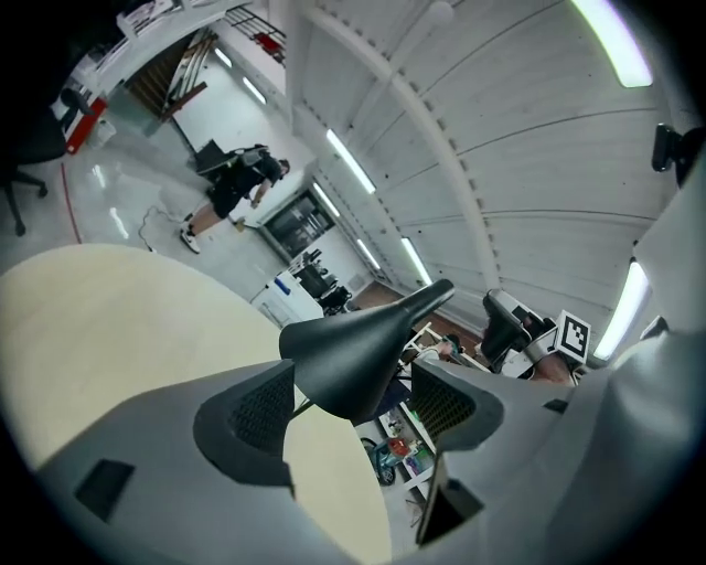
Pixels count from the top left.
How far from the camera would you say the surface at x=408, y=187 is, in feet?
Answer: Approximately 7.5 feet.
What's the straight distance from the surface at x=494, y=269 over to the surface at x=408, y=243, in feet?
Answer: Approximately 4.7 feet.
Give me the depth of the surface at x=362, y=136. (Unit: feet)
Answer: Approximately 6.9 feet.
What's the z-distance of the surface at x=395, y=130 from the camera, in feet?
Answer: Approximately 5.3 feet.
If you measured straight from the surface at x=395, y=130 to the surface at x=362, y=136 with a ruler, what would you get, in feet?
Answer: Approximately 2.4 feet.
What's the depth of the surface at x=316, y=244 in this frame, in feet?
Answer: Approximately 16.1 feet.
